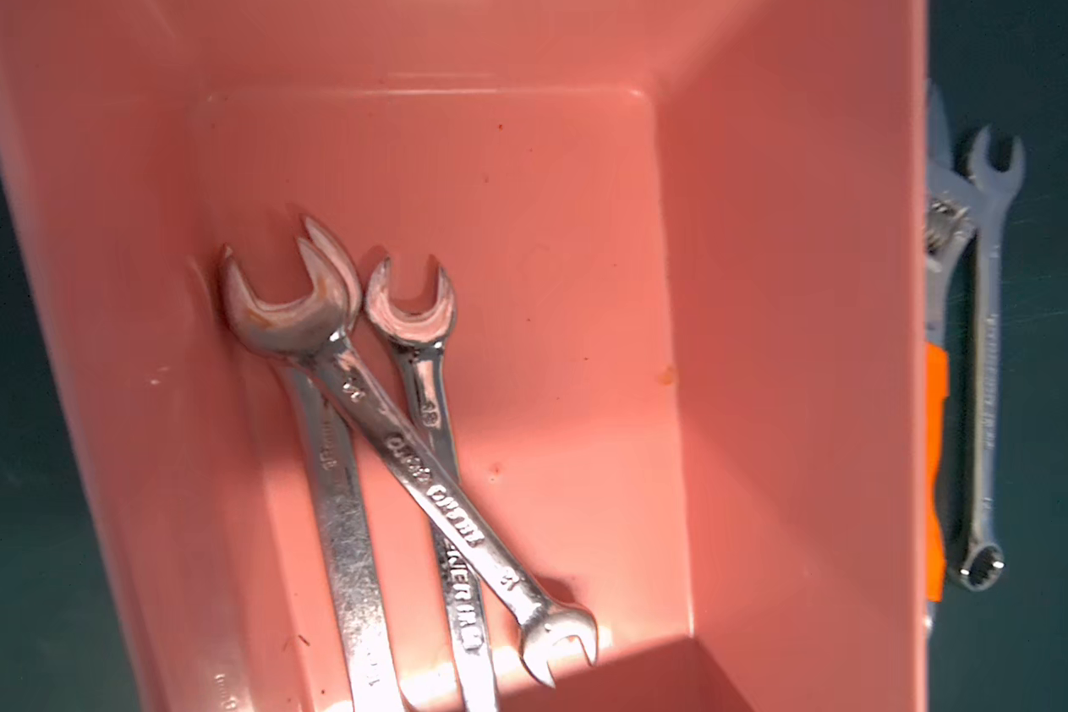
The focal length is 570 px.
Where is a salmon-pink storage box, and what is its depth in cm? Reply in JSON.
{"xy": [606, 104], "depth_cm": 17.7}
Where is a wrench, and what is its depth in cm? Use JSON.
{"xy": [414, 333], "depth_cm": 16.6}
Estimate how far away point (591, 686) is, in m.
0.203
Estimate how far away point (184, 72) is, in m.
0.132
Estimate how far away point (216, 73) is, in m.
0.137
